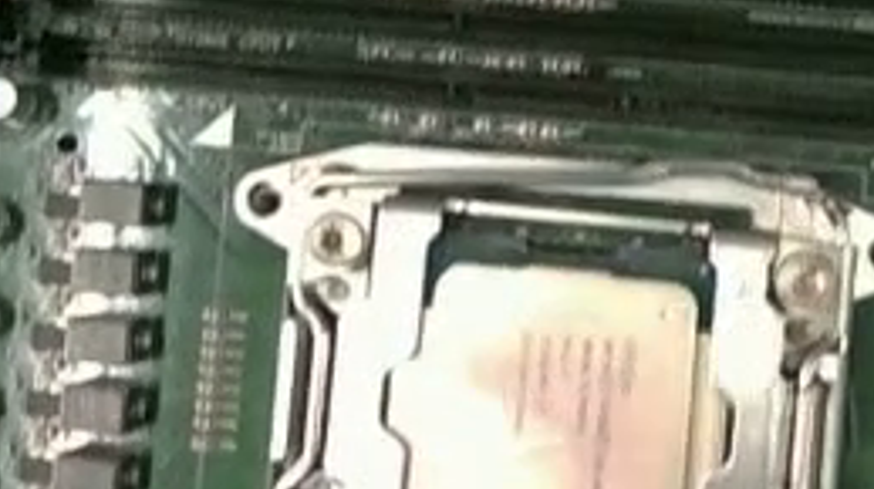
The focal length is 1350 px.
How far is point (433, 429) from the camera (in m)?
0.20
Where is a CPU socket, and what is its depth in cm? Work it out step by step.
Position in the image: (561, 392)
Edge pixels: (279, 388), (841, 433)
Apparent size = √((841 − 279)² + (433 − 388)²) = 564 px
Real size ≈ 8.3 cm
Distance = focal length × real size ÷ apparent size = 1350 × 8.3 ÷ 564 = 19.9 cm
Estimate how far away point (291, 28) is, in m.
0.20
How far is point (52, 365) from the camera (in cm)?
20.3
